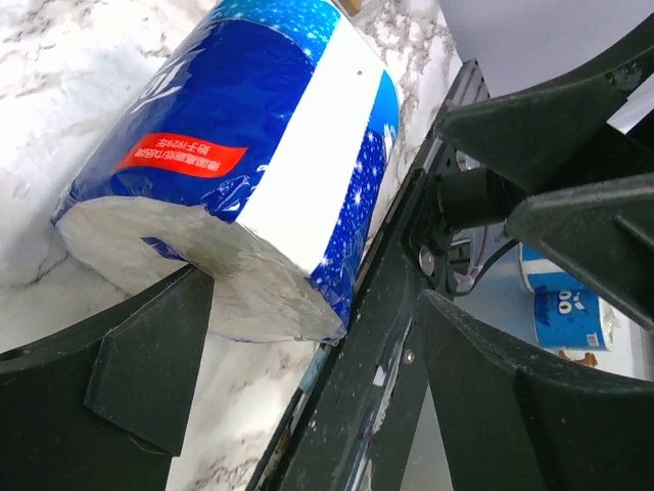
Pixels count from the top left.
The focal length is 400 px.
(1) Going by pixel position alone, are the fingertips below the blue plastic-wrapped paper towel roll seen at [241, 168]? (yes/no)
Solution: Yes
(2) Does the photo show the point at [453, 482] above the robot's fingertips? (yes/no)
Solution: No
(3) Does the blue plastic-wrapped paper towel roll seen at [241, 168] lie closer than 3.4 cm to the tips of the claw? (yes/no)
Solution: No
